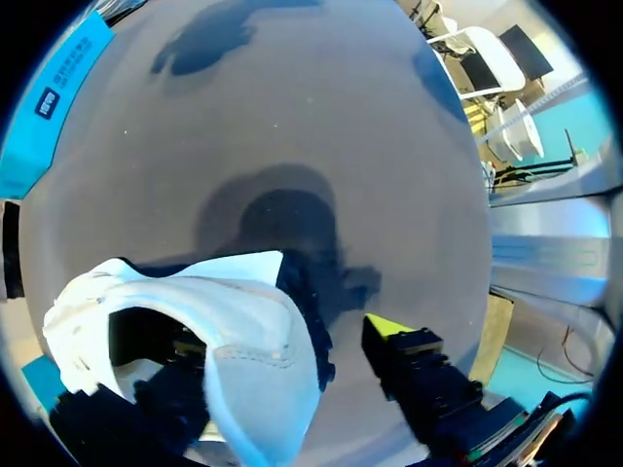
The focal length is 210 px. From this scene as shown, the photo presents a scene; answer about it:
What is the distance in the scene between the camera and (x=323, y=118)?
0.152 metres

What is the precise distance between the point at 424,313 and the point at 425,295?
19 mm

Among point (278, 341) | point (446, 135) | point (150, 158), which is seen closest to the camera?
point (278, 341)

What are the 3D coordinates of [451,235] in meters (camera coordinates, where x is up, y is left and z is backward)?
(0.002, -0.137, -0.166)

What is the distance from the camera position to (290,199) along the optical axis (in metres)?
0.149

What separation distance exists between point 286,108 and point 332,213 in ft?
0.321

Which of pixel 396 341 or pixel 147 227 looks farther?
pixel 147 227

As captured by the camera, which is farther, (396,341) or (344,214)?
(344,214)

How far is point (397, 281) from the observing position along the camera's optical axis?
0.159 metres

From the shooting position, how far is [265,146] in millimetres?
146

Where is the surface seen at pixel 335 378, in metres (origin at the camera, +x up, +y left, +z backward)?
(-0.127, -0.023, -0.154)

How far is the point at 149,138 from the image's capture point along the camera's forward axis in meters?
0.132

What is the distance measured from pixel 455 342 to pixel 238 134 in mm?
305

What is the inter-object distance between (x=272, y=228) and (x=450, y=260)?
168 millimetres

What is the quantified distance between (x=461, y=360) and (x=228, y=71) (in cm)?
42.3

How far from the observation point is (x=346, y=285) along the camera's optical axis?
15.4 cm

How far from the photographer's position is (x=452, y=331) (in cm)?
16.9

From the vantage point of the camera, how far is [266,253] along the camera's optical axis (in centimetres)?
13.7

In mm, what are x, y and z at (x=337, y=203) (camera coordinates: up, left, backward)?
(26, -21, -153)

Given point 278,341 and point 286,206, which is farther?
point 286,206

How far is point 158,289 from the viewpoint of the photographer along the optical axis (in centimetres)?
6.4

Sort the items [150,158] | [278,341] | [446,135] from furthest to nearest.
[446,135] > [150,158] > [278,341]

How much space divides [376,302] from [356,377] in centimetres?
7.9
